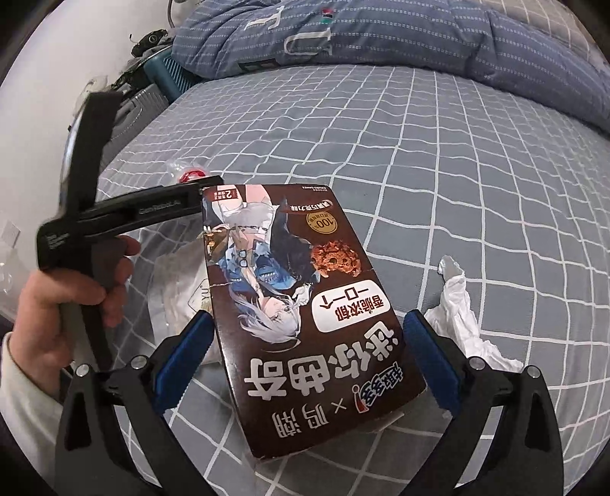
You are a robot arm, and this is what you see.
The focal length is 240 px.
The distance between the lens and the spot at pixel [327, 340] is 10.0 centimetres.
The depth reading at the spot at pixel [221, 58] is 57.8 centimetres.
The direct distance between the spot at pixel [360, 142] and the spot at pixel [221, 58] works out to 72.9 centimetres.
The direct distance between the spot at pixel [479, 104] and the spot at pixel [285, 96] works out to 38.5 centimetres.
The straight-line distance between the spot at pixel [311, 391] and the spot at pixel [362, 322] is 4.1 centimetres.
